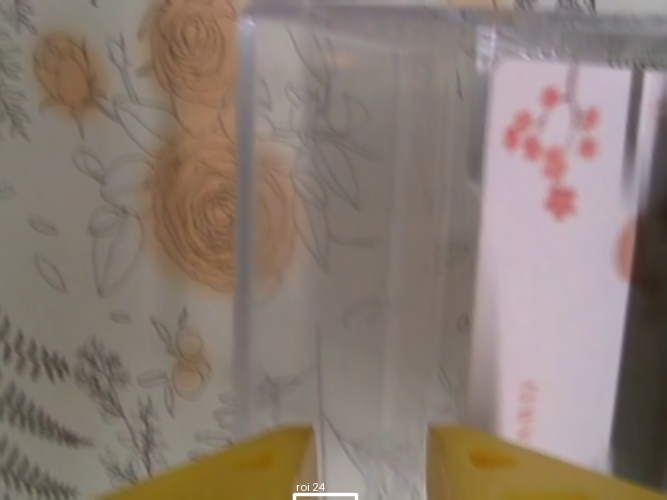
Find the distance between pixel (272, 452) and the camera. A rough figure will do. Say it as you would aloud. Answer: three inches
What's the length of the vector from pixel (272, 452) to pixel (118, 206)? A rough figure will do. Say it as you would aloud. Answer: four inches
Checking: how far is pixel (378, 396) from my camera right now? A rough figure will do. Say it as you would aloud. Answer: seven inches
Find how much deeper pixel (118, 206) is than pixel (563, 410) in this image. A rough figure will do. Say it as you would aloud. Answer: three inches
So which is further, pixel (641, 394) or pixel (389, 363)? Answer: pixel (389, 363)
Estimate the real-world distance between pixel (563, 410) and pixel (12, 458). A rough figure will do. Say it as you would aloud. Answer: seven inches
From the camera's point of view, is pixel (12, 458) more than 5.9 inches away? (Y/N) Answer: Y
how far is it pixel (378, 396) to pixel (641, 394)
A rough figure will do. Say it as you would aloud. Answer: three inches
